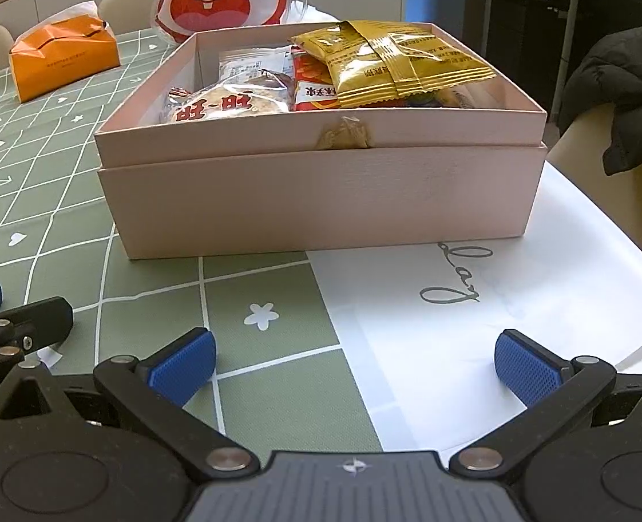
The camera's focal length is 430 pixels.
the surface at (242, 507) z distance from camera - 4.9 cm.
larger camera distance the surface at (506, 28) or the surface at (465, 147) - The surface at (506, 28).
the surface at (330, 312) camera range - 17.1 cm.
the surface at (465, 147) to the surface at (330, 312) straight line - 8.8 cm.
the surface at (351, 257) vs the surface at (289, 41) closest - The surface at (351, 257).
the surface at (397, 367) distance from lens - 15.0 cm.
